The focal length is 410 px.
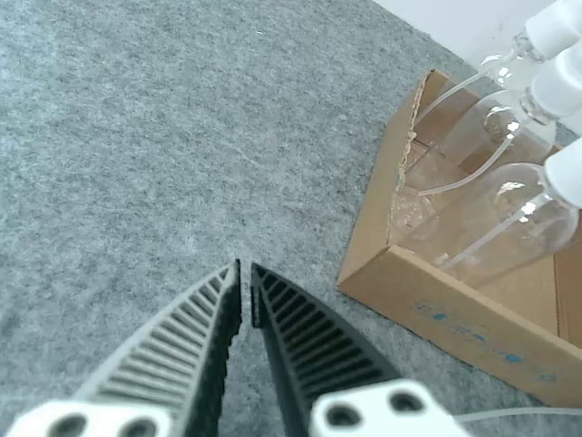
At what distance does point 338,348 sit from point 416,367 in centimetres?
12.5

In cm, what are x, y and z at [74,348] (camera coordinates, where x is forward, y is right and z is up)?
(15.5, -8.2, -4.9)

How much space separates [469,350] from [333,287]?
0.072 metres

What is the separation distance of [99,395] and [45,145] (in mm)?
146

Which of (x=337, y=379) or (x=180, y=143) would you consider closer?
(x=337, y=379)

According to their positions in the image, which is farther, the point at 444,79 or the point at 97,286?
the point at 444,79

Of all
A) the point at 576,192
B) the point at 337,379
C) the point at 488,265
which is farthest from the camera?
the point at 488,265

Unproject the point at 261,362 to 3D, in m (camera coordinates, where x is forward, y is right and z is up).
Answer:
(0.177, -0.013, -0.062)

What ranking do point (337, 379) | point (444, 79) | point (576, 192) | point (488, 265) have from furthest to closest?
point (444, 79), point (488, 265), point (576, 192), point (337, 379)

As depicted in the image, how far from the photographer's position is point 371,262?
0.581 ft

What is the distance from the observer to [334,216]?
0.720ft

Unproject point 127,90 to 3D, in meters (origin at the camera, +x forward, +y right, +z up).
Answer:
(0.216, -0.086, 0.067)

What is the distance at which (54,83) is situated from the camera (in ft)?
0.673

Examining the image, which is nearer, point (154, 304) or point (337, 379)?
point (337, 379)

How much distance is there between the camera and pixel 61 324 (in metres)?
0.158

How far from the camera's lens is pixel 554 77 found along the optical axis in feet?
0.555

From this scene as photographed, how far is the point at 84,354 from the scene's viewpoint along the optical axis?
6.12 inches

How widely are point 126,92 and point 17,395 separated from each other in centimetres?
14.7

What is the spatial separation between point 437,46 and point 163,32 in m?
0.219

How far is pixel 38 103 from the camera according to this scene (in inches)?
7.78

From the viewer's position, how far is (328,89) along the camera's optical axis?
265 mm

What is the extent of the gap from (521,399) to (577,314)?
6.9cm

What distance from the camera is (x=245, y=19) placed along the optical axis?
10.68 inches
